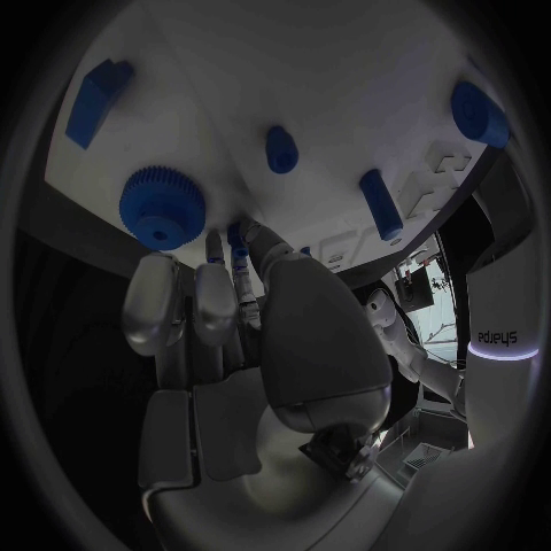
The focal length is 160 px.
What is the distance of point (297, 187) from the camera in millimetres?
89

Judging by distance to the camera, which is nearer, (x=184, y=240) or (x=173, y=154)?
(x=173, y=154)

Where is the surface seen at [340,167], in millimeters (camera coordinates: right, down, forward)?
(41, -51, 78)

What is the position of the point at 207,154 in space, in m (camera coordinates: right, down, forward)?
(-0.035, -0.053, 0.070)

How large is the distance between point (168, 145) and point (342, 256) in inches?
9.51

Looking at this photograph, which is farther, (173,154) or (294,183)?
(294,183)

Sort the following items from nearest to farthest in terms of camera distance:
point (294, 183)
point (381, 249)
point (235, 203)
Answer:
1. point (294, 183)
2. point (235, 203)
3. point (381, 249)

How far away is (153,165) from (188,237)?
0.051m

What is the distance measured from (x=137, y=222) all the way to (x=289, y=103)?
0.321 ft

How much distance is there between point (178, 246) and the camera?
102 millimetres

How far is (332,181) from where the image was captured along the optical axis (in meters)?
0.088

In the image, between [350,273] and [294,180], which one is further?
[350,273]

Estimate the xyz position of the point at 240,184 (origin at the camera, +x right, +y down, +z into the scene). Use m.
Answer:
(-0.021, -0.048, 0.095)

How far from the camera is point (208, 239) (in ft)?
0.421

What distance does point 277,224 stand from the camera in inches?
4.81

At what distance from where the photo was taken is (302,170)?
78 mm

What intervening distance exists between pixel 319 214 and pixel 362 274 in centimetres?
41.2

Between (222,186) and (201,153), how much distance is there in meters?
0.025

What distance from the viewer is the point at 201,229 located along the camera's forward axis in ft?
0.346

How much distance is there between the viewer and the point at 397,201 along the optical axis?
0.131 metres

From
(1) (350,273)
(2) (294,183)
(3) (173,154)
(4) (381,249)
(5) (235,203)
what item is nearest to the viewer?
(3) (173,154)

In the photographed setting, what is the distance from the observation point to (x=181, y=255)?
14.9 centimetres

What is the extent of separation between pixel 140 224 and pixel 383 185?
15.5cm
